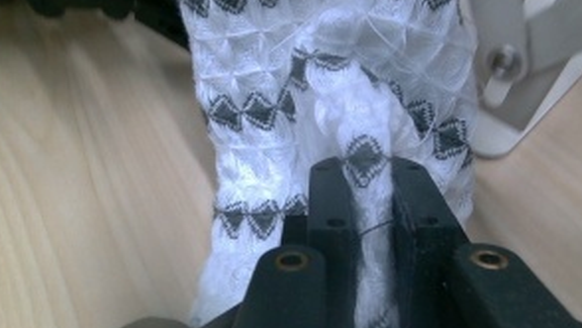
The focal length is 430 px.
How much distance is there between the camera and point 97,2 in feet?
0.479

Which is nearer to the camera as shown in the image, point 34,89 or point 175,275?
point 175,275

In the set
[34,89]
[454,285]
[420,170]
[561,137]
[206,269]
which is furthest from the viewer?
[34,89]

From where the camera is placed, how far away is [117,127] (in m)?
0.174

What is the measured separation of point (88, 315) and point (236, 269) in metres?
0.055

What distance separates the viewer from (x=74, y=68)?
0.638ft

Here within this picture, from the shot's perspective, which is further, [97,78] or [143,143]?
[97,78]

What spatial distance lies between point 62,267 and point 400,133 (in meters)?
0.115

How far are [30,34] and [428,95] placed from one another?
191mm

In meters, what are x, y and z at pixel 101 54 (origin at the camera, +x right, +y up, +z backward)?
(-0.083, 0.049, -0.198)

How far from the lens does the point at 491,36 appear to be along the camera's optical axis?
0.365 feet

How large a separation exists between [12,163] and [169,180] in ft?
0.201

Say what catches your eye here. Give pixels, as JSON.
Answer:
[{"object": "white knitted cloth", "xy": [323, 80]}]

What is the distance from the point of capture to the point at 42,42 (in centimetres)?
20.6

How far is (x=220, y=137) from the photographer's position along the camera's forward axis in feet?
0.419

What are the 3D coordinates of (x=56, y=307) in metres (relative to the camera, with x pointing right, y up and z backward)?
(-0.071, -0.044, -0.136)

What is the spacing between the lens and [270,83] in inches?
4.72

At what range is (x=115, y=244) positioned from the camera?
146mm
